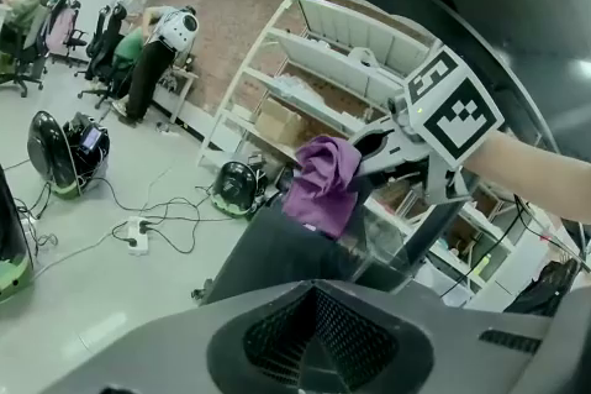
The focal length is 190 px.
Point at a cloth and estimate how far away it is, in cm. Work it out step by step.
Position in the image: (328, 156)
Endpoints: (314, 225), (336, 138)
Apparent size = sqrt((336 - 314)^2 + (225 - 138)^2) = 90 px
Real size: about 10.2 cm
Distance = focal length * real size / apparent size = 190 * 10.2 / 90 = 21.5 cm
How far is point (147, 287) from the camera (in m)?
0.550
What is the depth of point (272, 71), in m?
2.032
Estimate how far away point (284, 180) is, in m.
1.820
